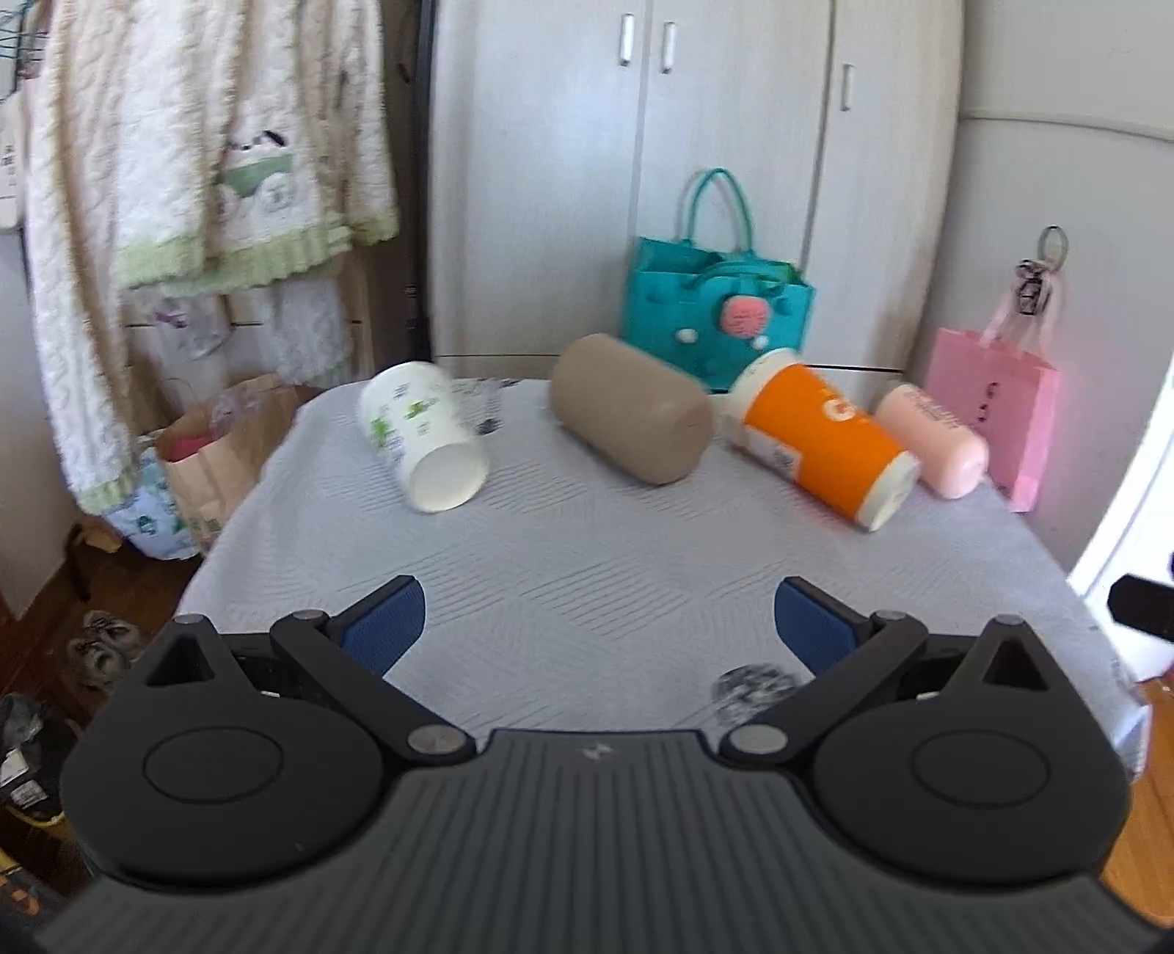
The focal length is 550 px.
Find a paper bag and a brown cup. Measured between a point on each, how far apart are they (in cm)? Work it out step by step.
Paper bag: pixel (212, 456), depth ≈ 78.4 cm
Brown cup: pixel (632, 419), depth ≈ 34.7 cm
Gap in the image plane ≈ 68.7 cm
Depth gap = 78.4 - 34.7 = 43.7 cm
Distance = √(gap in the image plane² + depth gap²) = √(68.7² + 43.7²) = 81.4 cm
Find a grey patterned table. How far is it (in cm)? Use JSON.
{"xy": [588, 573], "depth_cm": 29.8}
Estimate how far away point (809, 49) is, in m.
0.748
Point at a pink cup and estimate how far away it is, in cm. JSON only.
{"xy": [932, 441], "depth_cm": 38.4}
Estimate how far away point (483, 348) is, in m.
1.004
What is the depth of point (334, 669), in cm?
7.4
